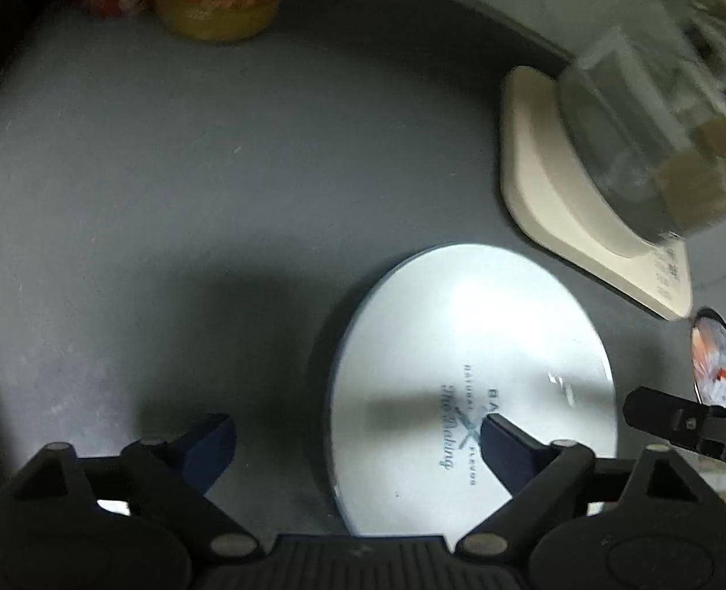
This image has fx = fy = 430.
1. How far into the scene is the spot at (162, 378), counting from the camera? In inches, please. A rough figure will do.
6 in.
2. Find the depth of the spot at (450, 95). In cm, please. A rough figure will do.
27 cm.
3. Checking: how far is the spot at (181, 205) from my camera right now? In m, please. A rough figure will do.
0.18 m.
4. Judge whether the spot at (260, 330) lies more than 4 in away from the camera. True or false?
True.
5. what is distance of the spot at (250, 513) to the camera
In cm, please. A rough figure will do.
16 cm.
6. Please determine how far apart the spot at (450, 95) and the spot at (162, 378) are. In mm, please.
248 mm.
